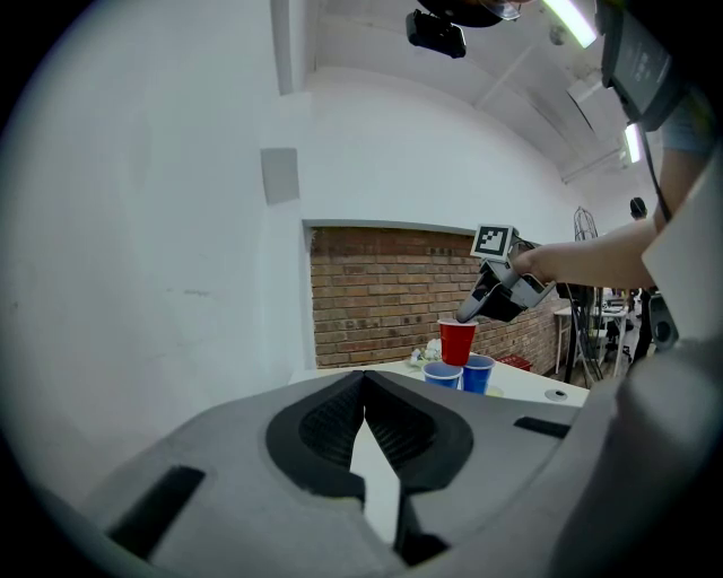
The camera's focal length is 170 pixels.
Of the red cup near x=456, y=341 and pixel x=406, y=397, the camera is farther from the red cup near x=456, y=341.
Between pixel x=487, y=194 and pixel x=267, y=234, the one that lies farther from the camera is pixel x=487, y=194.
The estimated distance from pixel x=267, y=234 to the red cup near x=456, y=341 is 752 millimetres.
